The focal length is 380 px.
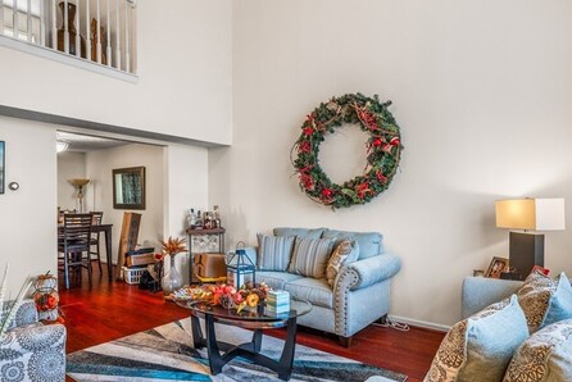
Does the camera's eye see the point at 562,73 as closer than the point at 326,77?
Yes

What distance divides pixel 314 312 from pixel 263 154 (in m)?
2.27

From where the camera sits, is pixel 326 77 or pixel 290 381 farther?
pixel 326 77

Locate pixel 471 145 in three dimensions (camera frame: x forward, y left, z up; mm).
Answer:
(3814, -1715, 415)

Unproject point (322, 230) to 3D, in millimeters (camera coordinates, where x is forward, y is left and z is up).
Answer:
(4362, -396, -451)

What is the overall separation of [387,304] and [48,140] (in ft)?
13.0

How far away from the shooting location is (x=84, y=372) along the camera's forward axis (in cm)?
256

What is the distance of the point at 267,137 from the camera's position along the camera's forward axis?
4950mm

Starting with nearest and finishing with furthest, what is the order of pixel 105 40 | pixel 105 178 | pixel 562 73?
pixel 562 73 → pixel 105 40 → pixel 105 178

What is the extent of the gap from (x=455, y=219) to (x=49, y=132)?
4.22 meters

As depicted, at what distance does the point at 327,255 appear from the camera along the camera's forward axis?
3.90 metres

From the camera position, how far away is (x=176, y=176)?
5.04 meters

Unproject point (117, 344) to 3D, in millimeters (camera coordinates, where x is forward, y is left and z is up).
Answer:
(3077, 1451, -1318)

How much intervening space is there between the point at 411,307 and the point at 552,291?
2.43m

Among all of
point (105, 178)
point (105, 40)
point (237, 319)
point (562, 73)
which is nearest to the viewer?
point (237, 319)

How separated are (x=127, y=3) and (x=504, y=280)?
14.4 ft

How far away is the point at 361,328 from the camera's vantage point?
11.3 ft

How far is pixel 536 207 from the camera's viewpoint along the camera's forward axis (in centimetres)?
305

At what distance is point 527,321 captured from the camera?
1696mm

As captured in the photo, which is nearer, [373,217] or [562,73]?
[562,73]

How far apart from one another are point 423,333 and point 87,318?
133 inches

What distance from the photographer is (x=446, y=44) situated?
394 centimetres

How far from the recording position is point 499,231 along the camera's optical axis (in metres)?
3.66
